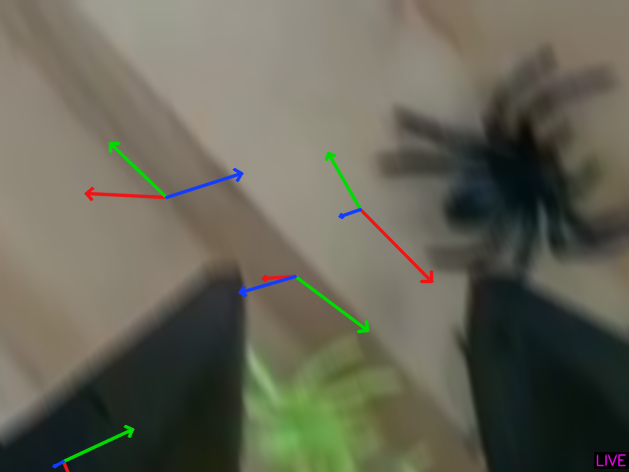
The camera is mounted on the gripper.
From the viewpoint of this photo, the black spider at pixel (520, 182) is 11.7 cm away.
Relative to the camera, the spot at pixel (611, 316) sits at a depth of 12.2 cm.
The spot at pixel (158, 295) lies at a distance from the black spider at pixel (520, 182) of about 6.4 cm.
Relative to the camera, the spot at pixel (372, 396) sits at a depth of 14.1 cm.
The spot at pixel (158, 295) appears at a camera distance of 14.9 cm.
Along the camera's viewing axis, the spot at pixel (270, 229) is 13.5 cm out.
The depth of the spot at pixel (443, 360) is 13.4 cm.
